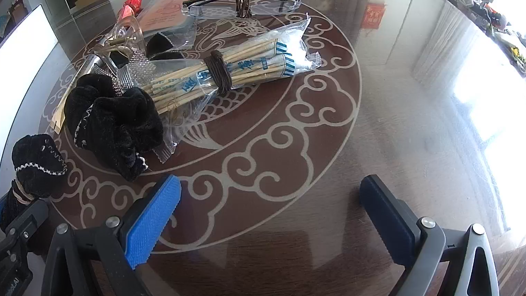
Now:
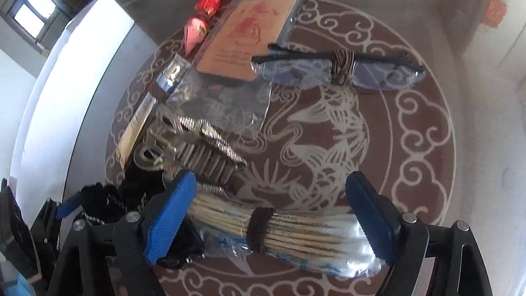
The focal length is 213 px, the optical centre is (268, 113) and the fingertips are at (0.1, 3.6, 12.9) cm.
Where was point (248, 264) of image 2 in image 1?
[212, 138]
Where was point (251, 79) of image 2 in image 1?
[180, 24]
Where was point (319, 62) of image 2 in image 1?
[227, 0]
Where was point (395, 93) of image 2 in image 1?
[284, 15]
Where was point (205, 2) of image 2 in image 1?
[132, 0]
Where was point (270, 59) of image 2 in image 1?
[194, 2]
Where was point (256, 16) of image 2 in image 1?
[174, 0]
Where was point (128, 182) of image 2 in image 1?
[82, 86]
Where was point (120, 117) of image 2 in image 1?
[53, 99]
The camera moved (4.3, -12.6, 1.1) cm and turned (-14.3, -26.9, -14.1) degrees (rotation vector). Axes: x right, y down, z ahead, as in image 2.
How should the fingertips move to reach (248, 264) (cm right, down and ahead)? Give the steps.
In image 1: (212, 138)
Lens distortion: too large to triangulate
Depth by eye ≈ 12.2 cm
Right of the camera ≈ -1.4 cm
Down from the camera ≈ 10.7 cm
From the fingertips = (right, down, depth) - fingertips = (-1.4, 10.7, 12.2) - (0.1, 3.6, 12.9) = (-1.5, 7.1, -0.7) cm
Would closing now pinch that exact spot? no
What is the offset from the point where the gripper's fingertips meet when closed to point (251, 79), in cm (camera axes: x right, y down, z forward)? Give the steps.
In image 1: (180, 24)
Lens distortion: too large to triangulate
Depth by eye ≈ 17.2 cm
Right of the camera = (x - centre x) * depth / focal length = (251 - 268) * 17.2 / 213 = -1.4 cm
Down from the camera = (y - centre y) * depth / focal length = (79 - 113) * 17.2 / 213 = -2.7 cm
From the fingertips = (right, down, depth) - fingertips = (-1.4, -2.7, 17.2) - (0.1, 3.6, 12.9) = (-1.5, -6.3, 4.3) cm
Would closing now pinch that exact spot? no
